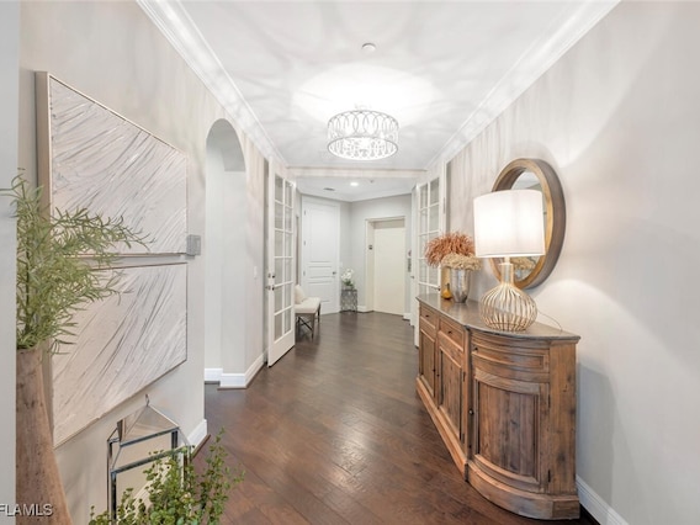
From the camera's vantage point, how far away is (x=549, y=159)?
6.15ft

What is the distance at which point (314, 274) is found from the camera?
6509 mm

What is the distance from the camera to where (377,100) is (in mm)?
2542

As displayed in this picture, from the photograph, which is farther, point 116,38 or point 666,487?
point 116,38

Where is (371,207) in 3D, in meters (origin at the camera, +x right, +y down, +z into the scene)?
(0.50, -1.22, 6.82)

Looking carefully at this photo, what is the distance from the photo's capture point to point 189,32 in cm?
182

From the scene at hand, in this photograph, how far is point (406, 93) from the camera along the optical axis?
2410 millimetres

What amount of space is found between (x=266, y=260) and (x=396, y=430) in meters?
2.19

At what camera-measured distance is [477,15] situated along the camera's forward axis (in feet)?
5.30

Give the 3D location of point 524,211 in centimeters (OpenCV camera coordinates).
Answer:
(93, -27, 159)

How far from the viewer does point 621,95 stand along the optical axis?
138 cm

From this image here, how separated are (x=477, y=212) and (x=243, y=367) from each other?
8.39ft

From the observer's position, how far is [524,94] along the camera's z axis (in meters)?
2.13

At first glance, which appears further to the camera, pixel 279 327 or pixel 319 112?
pixel 279 327

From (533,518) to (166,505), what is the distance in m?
1.65

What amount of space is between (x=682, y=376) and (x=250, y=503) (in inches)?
79.8

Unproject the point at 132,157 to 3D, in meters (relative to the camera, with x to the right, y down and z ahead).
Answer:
(-0.98, -0.48, 1.44)

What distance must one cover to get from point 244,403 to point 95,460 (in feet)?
4.91

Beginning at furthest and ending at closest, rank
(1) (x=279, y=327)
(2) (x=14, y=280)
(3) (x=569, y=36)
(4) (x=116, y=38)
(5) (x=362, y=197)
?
(5) (x=362, y=197)
(1) (x=279, y=327)
(3) (x=569, y=36)
(4) (x=116, y=38)
(2) (x=14, y=280)

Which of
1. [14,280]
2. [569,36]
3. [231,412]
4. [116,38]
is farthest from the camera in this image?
[231,412]

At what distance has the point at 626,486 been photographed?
4.38ft

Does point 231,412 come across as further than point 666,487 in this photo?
Yes

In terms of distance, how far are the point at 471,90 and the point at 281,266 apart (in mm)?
2751
